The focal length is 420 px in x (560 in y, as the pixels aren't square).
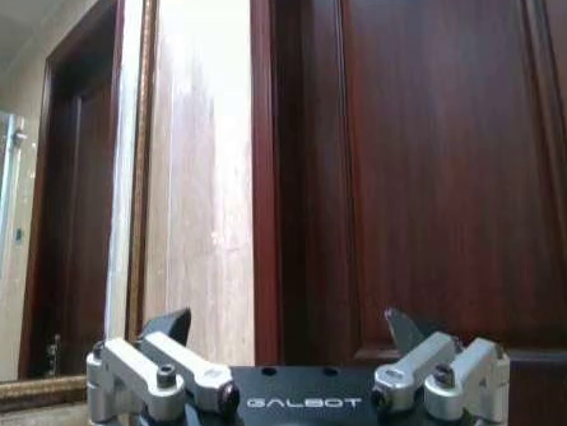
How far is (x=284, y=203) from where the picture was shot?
0.976m

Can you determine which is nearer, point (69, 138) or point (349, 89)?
point (349, 89)

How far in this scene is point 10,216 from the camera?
210.1cm

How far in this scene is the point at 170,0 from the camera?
1.355 meters

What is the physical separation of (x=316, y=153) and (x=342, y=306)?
0.943ft

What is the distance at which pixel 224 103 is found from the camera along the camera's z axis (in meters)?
1.143

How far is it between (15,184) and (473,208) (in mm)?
2215

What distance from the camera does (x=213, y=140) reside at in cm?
115.7

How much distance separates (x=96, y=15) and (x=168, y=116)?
72.6 centimetres

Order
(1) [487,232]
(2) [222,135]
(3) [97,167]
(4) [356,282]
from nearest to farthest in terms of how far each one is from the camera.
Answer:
(1) [487,232], (4) [356,282], (2) [222,135], (3) [97,167]

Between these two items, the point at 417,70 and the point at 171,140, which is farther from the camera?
the point at 171,140

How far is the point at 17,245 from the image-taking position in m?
1.999

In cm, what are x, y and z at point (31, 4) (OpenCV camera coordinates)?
(-125.8, -77.8, 197.1)

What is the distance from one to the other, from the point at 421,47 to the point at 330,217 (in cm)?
34.5

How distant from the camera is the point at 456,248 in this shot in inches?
31.49

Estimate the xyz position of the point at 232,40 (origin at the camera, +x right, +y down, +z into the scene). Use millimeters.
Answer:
(-145, -368, 1152)

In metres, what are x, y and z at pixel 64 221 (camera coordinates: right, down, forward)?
(-1.011, 0.028, 1.872)

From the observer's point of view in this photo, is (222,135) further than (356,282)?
Yes

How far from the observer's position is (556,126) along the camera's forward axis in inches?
28.11

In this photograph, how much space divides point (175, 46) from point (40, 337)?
117.1cm

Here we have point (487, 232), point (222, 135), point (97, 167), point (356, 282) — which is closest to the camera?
point (487, 232)

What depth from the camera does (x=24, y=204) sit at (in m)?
1.987

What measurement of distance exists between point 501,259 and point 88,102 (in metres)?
1.766
